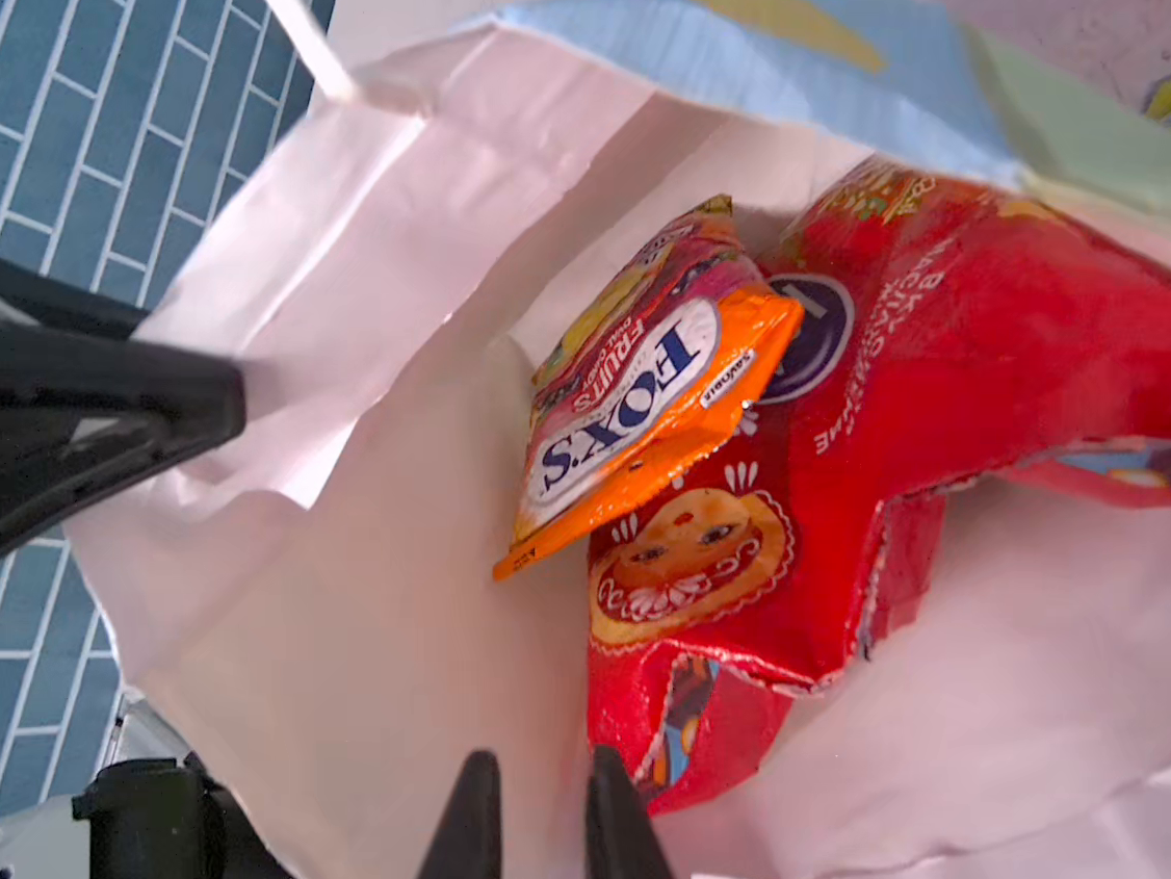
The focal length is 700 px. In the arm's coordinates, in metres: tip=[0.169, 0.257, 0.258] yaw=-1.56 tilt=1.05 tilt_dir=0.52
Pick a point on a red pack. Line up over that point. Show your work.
Red pack: pixel (711, 615)
Going straight down, the gripper lands at: (940, 721)
Error right in the image ≈ -0.016 m
Error up in the image ≈ 0.028 m
Image right, in the arm's axes = (cos(yaw), sin(yaw)) = (cos(-1.56), sin(-1.56)) = (0.011, -1.000)
Image up, in the arm's axes = (-sin(yaw), cos(yaw)) = (1.000, 0.011)
Move = error right × image right + error up × image up = -0.016 × (0.011, -1.000) + 0.028 × (1.000, 0.011) = (0.028, 0.016) m
Target = tip + move = (0.169, 0.257) + (0.028, 0.016) = (0.197, 0.273) m
Length of the move = √(0.028² + 0.016²) = 0.032 m
Lined up to begin with (within 0.02 m)? 0.032 ≥ 0.02, so no
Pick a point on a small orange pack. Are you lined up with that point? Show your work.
Small orange pack: pixel (655, 371)
Going straight down, the gripper lands at: (940, 721)
Error right in the image ≈ -0.039 m
Error up in the image ≈ 0.105 m
Image right, in the arm's axes = (cos(yaw), sin(yaw)) = (cos(-1.56), sin(-1.56)) = (0.011, -1.000)
Image up, in the arm's axes = (-sin(yaw), cos(yaw)) = (1.000, 0.011)
Move = error right × image right + error up × image up = -0.039 × (0.011, -1.000) + 0.105 × (1.000, 0.011) = (0.105, 0.040) m
Target = tip + move = (0.169, 0.257) + (0.105, 0.040) = (0.274, 0.297) m
Length of the move = √(0.105² + 0.040²) = 0.112 m
Lined up (within 0.02 m)? 0.112 ≥ 0.02, so no
